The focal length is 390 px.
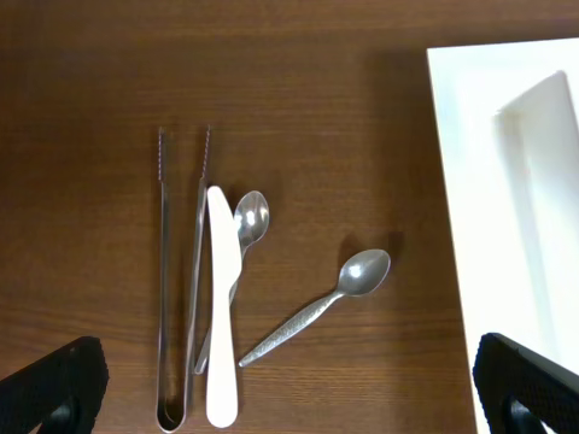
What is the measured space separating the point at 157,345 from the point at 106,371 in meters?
0.212

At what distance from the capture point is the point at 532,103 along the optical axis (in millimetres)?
289

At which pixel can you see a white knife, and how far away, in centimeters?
[220,315], 29.3 centimeters

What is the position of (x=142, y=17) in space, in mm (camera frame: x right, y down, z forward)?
(-138, -188, 367)

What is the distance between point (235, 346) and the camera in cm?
28.9

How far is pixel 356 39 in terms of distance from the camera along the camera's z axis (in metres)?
0.342

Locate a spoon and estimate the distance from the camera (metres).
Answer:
[251,217], 0.293 metres

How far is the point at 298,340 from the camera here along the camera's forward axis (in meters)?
0.286

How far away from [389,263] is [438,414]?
10.9cm

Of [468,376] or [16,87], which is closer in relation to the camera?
[468,376]

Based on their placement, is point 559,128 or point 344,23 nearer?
point 559,128

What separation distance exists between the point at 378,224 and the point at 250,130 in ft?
0.430

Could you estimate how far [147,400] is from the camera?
284 millimetres

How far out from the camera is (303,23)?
1.152ft

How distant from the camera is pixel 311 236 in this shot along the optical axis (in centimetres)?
30.4

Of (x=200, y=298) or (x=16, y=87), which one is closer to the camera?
(x=200, y=298)

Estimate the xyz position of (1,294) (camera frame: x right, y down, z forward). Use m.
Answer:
(-0.231, 0.062, 0.313)

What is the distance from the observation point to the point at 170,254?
309mm

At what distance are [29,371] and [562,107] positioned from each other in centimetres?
32.4
